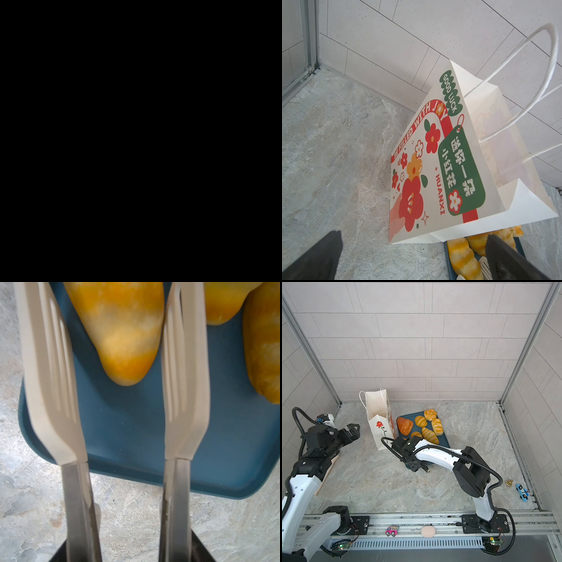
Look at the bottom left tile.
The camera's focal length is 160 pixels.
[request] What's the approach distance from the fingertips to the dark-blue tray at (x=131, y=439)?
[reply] 0.064 meters
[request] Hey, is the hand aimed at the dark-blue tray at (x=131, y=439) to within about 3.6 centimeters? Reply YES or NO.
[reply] YES
